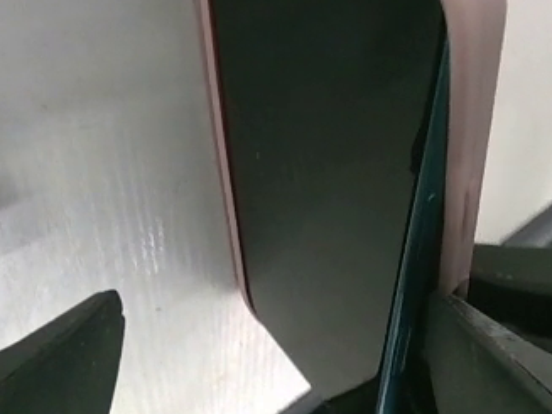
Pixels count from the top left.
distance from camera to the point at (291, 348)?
The photo places the point at (291, 348) at a depth of 0.205 m.

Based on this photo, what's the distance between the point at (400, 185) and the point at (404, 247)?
The distance of the point at (400, 185) from the point at (404, 247) is about 0.014 m.

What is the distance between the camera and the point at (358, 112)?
The point at (358, 112) lies at roughly 0.124 m from the camera.

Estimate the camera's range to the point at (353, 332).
The point at (353, 332) appears at a camera distance of 0.164 m.

